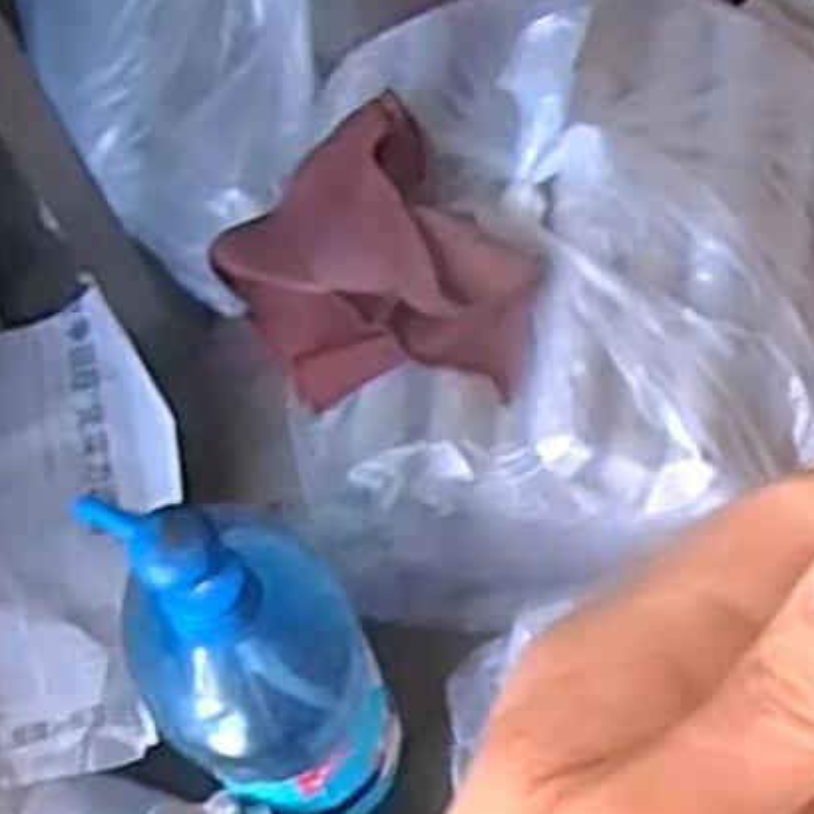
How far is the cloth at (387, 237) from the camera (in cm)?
69.8
